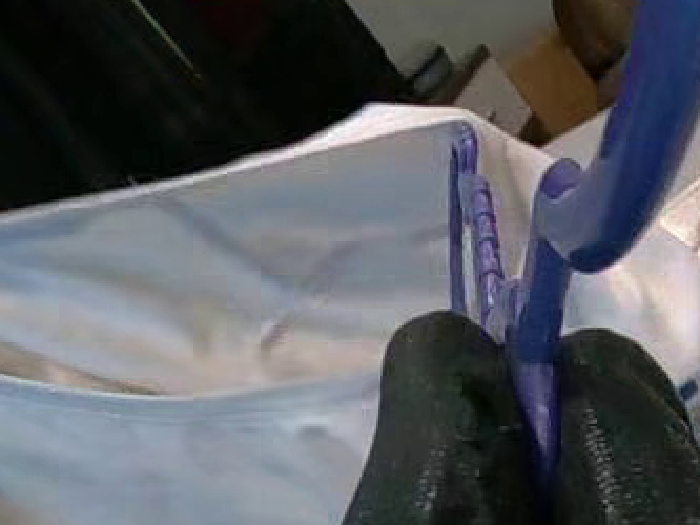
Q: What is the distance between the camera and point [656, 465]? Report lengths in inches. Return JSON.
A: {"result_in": 2.5}
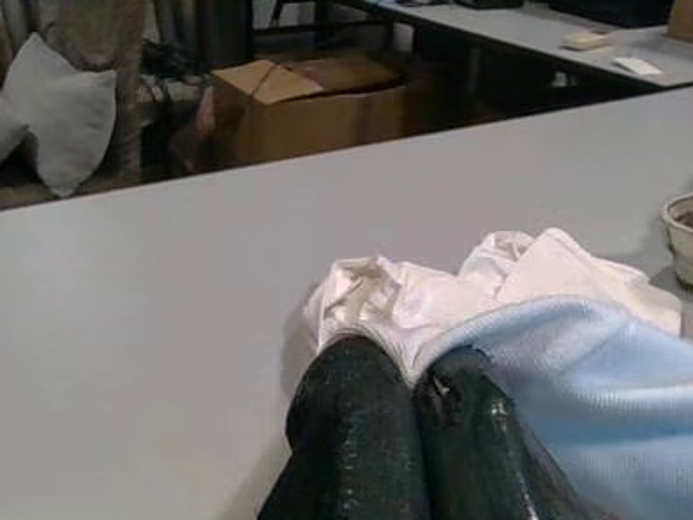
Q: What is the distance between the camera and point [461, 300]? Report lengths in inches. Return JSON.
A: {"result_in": 19.5}
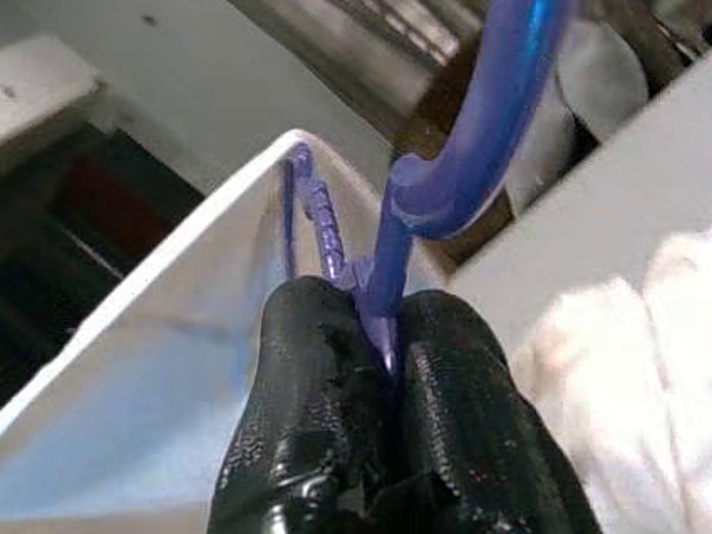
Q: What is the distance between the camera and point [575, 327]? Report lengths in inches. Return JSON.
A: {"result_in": 17.3}
